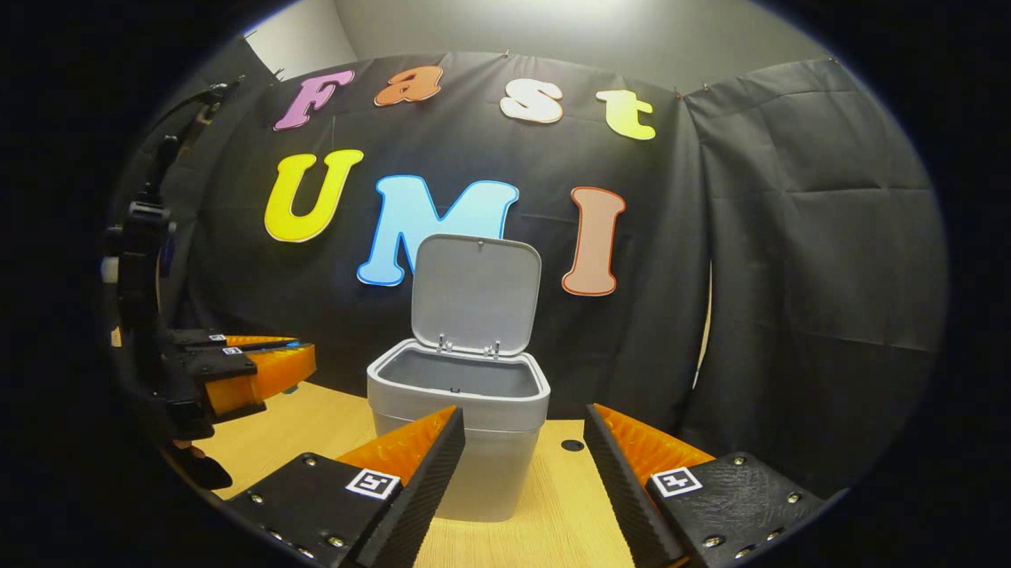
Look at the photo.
Question: Who is nearer to the camera, the bin located at (500, 414) or the lid located at (475, 292)?
Answer: the bin

Question: Not the length, the width: how wide is the lid located at (475, 292)?
Answer: roughly 0.200 m

